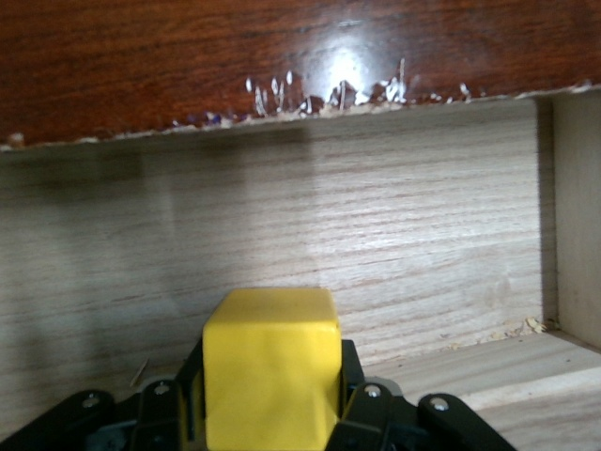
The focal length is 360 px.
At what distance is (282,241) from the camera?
0.178 meters

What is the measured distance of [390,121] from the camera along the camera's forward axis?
0.588 feet

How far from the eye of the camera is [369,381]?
12.0 centimetres

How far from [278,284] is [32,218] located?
0.380 feet

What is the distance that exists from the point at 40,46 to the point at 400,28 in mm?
84

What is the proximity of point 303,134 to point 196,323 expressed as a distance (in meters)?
0.105

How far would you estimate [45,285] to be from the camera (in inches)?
6.53

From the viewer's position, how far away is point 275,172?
0.174 metres

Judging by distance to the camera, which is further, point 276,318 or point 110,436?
point 276,318

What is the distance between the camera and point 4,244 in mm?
162

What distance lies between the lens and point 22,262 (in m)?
0.164

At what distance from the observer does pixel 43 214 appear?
0.534 ft

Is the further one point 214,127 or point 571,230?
point 571,230

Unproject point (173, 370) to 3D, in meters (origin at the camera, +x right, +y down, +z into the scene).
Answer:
(-0.064, 0.070, 0.177)

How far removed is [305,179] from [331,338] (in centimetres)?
7.8

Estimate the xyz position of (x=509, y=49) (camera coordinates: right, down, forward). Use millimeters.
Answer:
(54, -47, 94)

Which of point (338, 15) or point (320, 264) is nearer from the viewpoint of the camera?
point (338, 15)

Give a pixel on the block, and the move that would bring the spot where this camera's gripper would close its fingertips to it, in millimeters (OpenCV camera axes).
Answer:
(270, 371), offset (-1, -8, -33)

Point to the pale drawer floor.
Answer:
[376, 236]
